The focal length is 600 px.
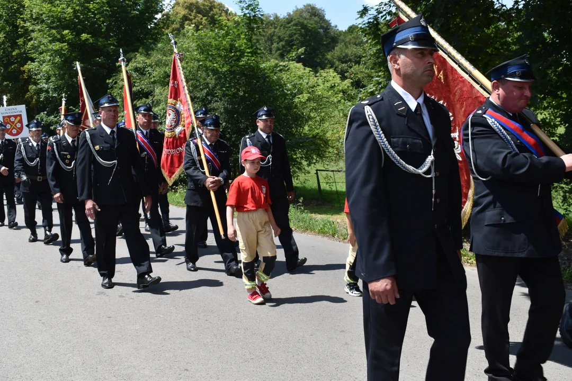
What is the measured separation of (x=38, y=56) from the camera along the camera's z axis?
1220 inches

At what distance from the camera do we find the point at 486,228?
4.01 meters

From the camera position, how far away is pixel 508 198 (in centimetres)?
393

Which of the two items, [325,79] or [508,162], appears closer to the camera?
[508,162]

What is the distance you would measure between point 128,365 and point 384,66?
751cm

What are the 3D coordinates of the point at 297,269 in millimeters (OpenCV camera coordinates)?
(164, 1086, 8297)

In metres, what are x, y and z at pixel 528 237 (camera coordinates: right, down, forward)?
(1.55, 0.30, 3.85)

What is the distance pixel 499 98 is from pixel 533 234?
94 centimetres

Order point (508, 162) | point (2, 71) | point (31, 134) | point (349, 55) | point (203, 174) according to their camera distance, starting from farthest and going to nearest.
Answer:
1. point (349, 55)
2. point (2, 71)
3. point (31, 134)
4. point (203, 174)
5. point (508, 162)

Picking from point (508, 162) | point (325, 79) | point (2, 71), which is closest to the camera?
point (508, 162)

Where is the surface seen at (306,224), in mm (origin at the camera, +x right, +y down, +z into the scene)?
(406, 653, 11672)

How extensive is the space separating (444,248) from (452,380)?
661mm

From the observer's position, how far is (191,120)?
9281 millimetres

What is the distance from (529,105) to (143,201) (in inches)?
247

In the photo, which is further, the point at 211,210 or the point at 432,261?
the point at 211,210

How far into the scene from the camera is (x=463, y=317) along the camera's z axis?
9.92 feet

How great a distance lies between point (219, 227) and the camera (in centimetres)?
809

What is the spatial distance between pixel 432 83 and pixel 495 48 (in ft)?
14.1

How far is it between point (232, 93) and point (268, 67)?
1357 millimetres

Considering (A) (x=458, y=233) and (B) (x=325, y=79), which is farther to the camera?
(B) (x=325, y=79)

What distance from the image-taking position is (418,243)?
2998 mm

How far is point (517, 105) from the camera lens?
13.1ft

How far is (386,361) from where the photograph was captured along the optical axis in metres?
3.06
